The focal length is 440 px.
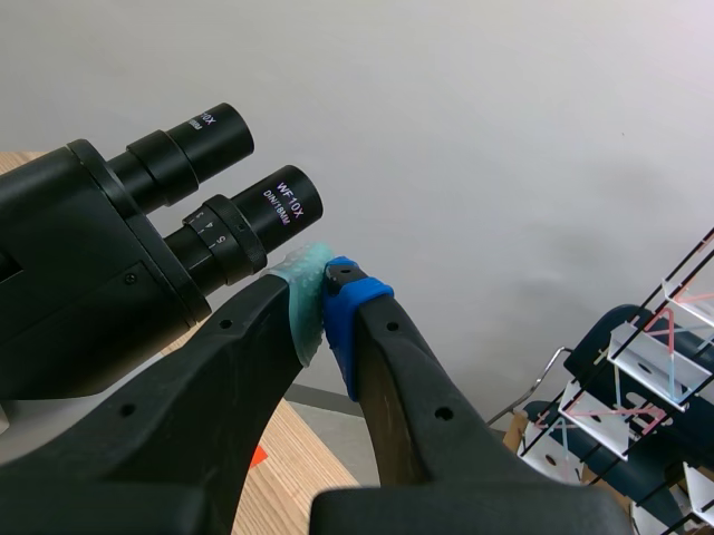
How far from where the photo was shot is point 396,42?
2.819ft

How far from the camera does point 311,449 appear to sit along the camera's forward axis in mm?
501

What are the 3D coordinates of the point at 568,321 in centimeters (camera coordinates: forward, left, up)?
(123.3, -58.0, -16.0)

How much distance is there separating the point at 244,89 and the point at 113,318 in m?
0.86

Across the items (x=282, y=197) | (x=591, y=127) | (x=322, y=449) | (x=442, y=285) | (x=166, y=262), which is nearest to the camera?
(x=166, y=262)

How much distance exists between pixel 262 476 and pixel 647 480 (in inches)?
39.45

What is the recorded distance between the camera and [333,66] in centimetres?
88.1

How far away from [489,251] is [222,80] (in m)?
0.75

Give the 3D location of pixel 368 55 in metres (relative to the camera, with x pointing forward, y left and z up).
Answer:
(0.871, -0.009, 0.422)

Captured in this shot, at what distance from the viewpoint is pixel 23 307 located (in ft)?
0.42

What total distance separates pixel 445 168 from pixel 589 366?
22.07 inches

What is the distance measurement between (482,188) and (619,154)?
1.028 ft

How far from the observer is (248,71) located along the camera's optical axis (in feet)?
2.88

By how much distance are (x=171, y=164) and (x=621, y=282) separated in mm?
1232

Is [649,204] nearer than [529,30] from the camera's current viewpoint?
No

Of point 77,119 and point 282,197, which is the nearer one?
point 282,197

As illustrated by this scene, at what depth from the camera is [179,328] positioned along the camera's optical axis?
0.15 metres

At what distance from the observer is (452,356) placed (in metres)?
1.37

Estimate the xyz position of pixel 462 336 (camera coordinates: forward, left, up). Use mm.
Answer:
(1315, -295, -213)

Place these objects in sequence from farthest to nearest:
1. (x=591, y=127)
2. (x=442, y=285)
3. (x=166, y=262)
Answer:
(x=442, y=285) → (x=591, y=127) → (x=166, y=262)

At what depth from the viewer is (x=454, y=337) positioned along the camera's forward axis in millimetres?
1321

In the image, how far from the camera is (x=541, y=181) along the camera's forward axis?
1029 millimetres

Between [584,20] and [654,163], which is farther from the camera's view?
[654,163]
